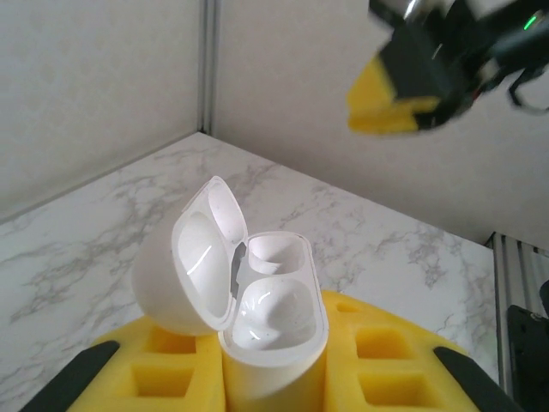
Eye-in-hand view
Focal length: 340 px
> Looking at this photo, what's the depth of the surface at (281,182)?
[A] 1565 millimeters
[B] 3382 millimeters
[C] 7306 millimeters
[D] 725 millimeters
D
> Looking at this photo, what's the depth of the surface at (424,347)?
[A] 45 millimeters
[B] 130 millimeters
[C] 64 millimeters
[D] 91 millimeters
C
> Looking at this photo, what's the depth of the surface at (21,196)?
[A] 289 millimeters
[B] 547 millimeters
B
> Looking at this photo, what's the depth of the open white case at (272,365)?
[A] 58 millimeters
[B] 24 millimeters
[C] 37 millimeters
A
> Looking at this photo, what's the depth of the surface at (305,266)?
[A] 118 millimeters
[B] 82 millimeters
[C] 57 millimeters
[D] 169 millimeters
B
> Looking at this photo, what's the depth of the surface at (405,109)?
[A] 511 millimeters
[B] 901 millimeters
[C] 164 millimeters
[D] 290 millimeters
D
> Which is nearest the camera out of the surface at (414,65) and the surface at (358,262)?
[A] the surface at (358,262)
[B] the surface at (414,65)
B
